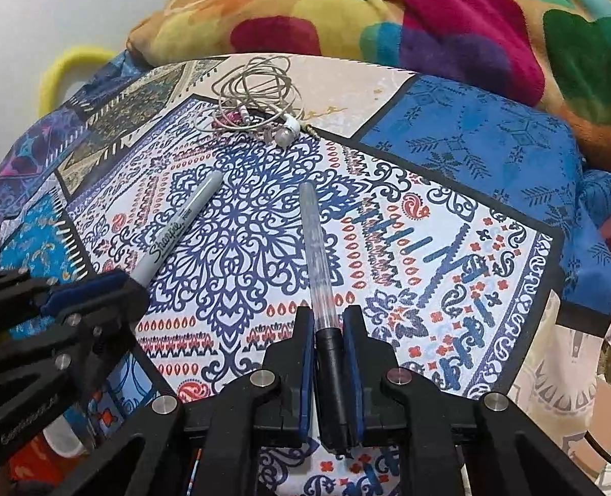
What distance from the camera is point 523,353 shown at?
100 millimetres

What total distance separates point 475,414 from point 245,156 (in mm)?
191

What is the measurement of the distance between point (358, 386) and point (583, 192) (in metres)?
0.202

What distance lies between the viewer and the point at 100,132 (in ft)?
1.033

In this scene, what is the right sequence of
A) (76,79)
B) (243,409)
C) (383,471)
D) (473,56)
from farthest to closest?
(76,79), (473,56), (383,471), (243,409)

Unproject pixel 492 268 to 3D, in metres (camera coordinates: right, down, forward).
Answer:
(0.084, 0.010, 0.123)

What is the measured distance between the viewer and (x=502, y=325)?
4.29 inches

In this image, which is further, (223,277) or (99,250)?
(99,250)

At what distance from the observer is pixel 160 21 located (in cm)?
46.2

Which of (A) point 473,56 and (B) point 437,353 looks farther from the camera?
(A) point 473,56

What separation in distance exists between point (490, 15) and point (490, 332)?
0.295 m

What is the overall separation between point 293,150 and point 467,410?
0.173 meters

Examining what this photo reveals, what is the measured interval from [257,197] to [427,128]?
11.5cm

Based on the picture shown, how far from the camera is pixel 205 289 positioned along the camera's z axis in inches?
6.00

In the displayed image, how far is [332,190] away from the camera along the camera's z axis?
0.168 metres

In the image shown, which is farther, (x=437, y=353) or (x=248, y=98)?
(x=248, y=98)

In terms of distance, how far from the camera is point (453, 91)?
195 mm

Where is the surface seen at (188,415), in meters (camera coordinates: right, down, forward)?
(-0.029, 0.041, 0.066)

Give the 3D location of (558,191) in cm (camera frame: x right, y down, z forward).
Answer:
(14.3, -3.1, 13.2)

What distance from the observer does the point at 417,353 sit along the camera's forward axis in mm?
113

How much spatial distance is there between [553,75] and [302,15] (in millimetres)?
285

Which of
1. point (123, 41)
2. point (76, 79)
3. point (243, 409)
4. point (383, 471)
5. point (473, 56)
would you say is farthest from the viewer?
point (123, 41)

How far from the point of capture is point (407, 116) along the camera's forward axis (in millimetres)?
189
